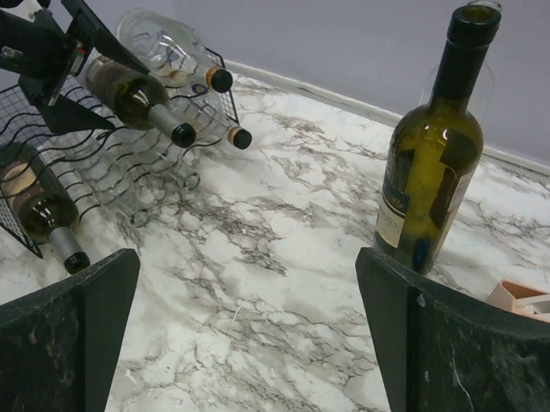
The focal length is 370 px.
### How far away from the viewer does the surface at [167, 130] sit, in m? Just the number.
0.429

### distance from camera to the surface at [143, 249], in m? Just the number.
0.509

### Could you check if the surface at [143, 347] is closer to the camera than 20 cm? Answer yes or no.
No.

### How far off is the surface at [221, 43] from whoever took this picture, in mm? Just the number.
827

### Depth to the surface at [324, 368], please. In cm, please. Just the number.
39.0

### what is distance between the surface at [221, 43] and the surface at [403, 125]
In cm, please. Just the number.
62.3

